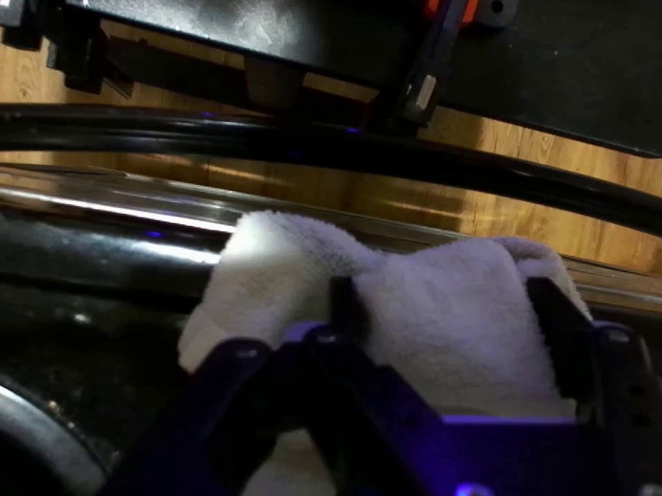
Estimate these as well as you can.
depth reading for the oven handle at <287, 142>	26.0 centimetres
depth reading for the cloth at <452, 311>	14.8 centimetres
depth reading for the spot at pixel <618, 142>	34.4 centimetres
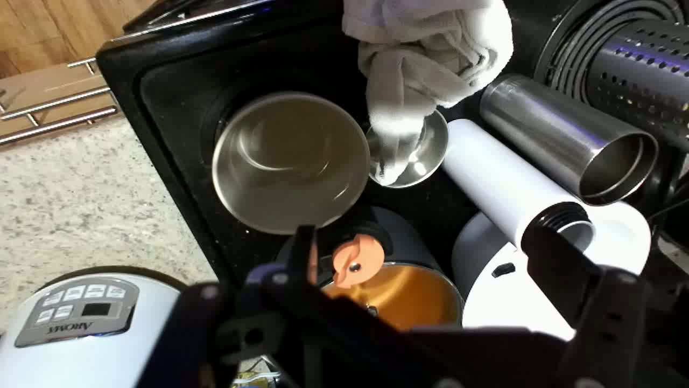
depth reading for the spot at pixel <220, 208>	49.3 centimetres
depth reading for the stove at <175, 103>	41.3 centimetres
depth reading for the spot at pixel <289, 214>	43.8 centimetres
